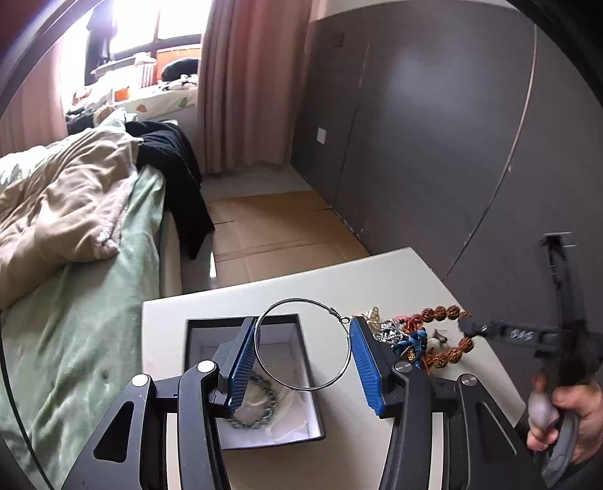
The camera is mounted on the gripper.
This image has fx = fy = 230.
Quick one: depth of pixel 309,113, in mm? 1251 millimetres
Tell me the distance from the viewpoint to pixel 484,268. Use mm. 519 millimetres
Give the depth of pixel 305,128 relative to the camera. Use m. 1.343 metres
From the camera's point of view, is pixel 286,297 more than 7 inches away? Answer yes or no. yes
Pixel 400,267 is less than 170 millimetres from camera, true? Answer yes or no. no
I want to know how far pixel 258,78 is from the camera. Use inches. 42.2 inches
